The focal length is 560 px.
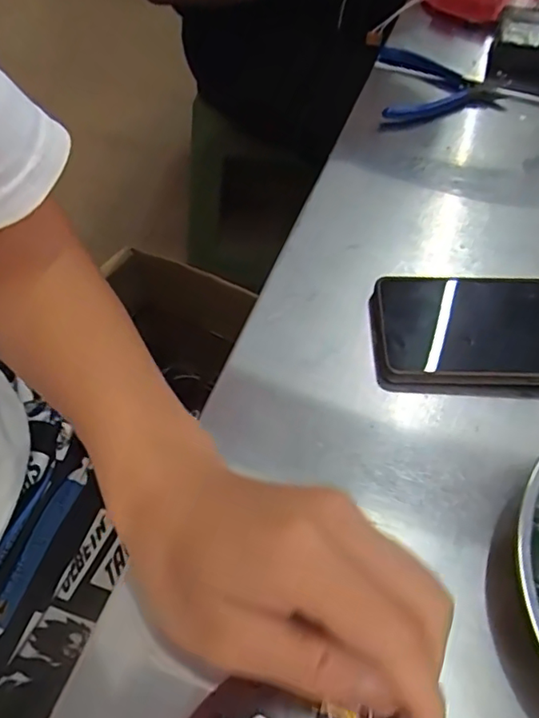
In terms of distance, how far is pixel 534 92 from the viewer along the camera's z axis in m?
0.52

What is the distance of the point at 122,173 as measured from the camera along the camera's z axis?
2.10 m

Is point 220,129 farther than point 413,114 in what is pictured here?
Yes

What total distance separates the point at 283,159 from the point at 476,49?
44.7 cm

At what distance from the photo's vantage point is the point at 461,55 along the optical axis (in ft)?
1.95

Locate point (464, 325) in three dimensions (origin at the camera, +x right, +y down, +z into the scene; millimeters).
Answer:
(121, -21, 352)

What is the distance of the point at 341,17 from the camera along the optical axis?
806mm

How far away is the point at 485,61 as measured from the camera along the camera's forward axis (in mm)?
616

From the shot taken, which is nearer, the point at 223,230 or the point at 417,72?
the point at 417,72

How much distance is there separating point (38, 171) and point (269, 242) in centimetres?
104.4

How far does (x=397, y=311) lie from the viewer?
0.35 meters

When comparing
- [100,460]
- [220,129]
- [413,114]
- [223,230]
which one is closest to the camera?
[100,460]

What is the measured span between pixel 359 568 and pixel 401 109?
430 millimetres

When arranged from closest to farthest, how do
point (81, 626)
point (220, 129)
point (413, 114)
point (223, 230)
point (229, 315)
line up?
point (81, 626), point (413, 114), point (229, 315), point (220, 129), point (223, 230)

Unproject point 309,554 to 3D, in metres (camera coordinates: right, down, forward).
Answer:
(0.013, 0.066, 0.190)

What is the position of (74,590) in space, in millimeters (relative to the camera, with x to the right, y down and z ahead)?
(-139, 165, 403)

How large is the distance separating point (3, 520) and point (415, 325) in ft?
0.99

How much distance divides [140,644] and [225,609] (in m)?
0.39

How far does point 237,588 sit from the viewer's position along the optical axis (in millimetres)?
195

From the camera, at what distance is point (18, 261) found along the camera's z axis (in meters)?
0.31

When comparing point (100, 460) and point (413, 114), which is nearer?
point (100, 460)

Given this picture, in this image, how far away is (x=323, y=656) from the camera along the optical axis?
19.3cm

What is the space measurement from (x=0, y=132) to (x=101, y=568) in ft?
0.97
